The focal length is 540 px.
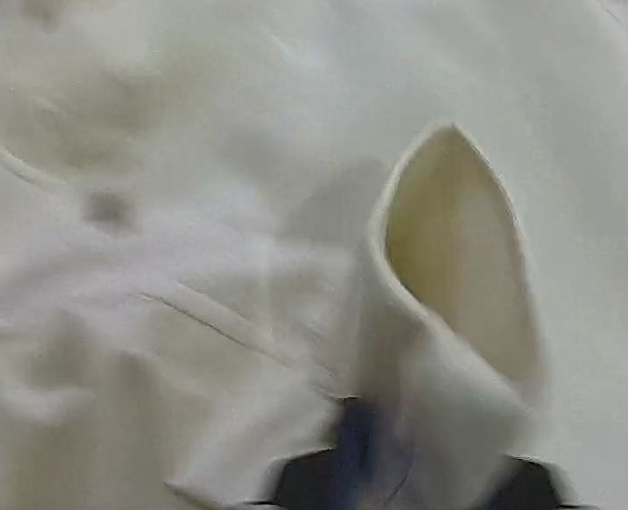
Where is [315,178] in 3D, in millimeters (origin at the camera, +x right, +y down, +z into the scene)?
(0, -29, 202)

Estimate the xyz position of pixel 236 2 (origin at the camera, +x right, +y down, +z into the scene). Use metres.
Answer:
(-0.038, -0.111, 0.221)

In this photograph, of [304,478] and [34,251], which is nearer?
[304,478]

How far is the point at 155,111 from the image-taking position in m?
0.219

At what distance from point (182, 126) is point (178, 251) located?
0.171ft

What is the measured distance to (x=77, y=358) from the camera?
0.652ft

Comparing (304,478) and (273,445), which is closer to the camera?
(304,478)

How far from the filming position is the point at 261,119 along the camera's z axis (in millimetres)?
209

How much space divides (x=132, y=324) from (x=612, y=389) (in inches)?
7.06

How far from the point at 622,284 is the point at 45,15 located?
0.969ft

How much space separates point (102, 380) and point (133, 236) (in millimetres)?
57

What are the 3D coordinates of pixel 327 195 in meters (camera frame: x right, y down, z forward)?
(0.005, -0.022, 0.200)

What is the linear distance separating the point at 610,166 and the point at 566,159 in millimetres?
19

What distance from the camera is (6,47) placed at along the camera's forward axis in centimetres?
23.3

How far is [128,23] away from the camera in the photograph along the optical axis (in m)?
0.229

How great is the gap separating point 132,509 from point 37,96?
18.3 cm

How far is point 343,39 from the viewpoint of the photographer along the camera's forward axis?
0.211 meters

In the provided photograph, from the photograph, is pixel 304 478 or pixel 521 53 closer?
pixel 304 478

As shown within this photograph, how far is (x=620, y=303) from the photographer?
176 mm

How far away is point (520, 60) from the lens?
20.1 cm

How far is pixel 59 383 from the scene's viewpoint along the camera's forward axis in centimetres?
19.7
